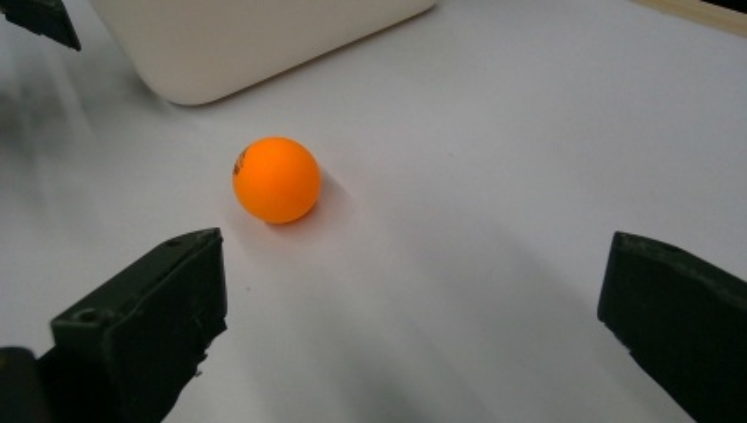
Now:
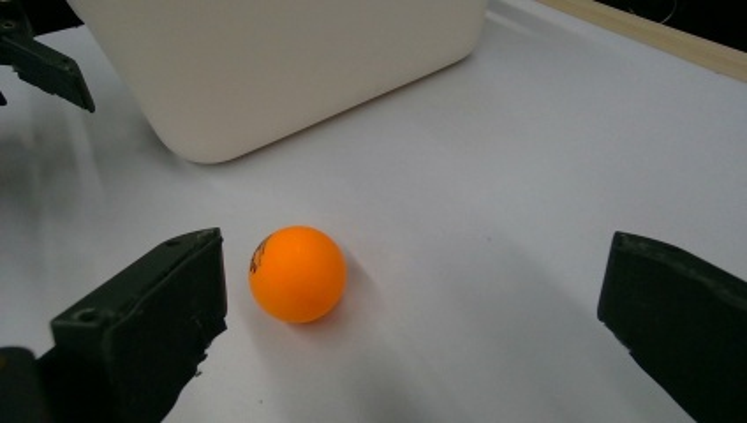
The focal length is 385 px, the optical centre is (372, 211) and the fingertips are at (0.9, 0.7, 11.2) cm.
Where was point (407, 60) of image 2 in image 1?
[376, 6]
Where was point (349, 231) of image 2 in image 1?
[325, 157]
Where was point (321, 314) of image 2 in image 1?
[298, 216]
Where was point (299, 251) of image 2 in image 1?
[277, 158]
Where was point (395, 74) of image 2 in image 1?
[365, 20]
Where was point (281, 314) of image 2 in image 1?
[262, 214]
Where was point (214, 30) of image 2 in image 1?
out of view
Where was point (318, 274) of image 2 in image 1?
[294, 179]
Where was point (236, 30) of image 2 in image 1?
out of view
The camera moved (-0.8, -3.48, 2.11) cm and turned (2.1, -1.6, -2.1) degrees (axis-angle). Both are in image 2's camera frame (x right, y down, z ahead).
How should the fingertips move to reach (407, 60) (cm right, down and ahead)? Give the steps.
In image 1: (376, 6)
Lens distortion: small
With the camera's turn undone = (376, 6) rotated by (-2.1, 1.6, 2.1) degrees = (394, 24)
Shift in y = 24 - 60 = -36 px
Pixels from centre = 24 - 211 = -187 px
Depth = (focal length · move down - pixels from centre · move ahead) / shift = (385 · (-3.48) - (-187) · 2.11) / (-36) = (-1339.8 - (-394.57)) / (-36) = -945.23 / (-36) = 26.3 cm
Right of the camera = (x - centre x) · depth / focal length = (407 - 372) · 26.3 / 385 = 2.4 cm
Down from the camera = (y - centre y) · depth / focal length = (60 - 211) · 26.3 / 385 = -10.3 cm
Offset = (right, down, depth) - fingertips = (2.4, -10.3, 26.3) - (0.9, 0.7, 11.2) = (1.5, -11.0, 15.1) cm
Between the fingers? no
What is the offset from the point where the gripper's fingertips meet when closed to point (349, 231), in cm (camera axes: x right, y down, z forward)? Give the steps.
In image 1: (325, 157)
Lens distortion: small
With the camera's turn undone = (325, 157) rotated by (-2.1, 1.6, 2.1) degrees = (338, 170)
Shift in y = 170 - 231 = -61 px
Pixels from centre = 170 - 211 = -41 px
Depth = (focal length · move down - pixels from centre · move ahead) / shift = (385 · (-3.48) - (-41) · 2.11) / (-61) = (-1339.8 - (-86.51)) / (-61) = -1253.29 / (-61) = 20.5 cm
Right of the camera = (x - centre x) · depth / focal length = (349 - 372) · 20.5 / 385 = -1.2 cm
Down from the camera = (y - centre y) · depth / focal length = (231 - 211) · 20.5 / 385 = 1.1 cm
Offset = (right, down, depth) - fingertips = (-1.2, 1.1, 20.5) - (0.9, 0.7, 11.2) = (-2.1, 0.4, 9.3) cm
Between the fingers? no
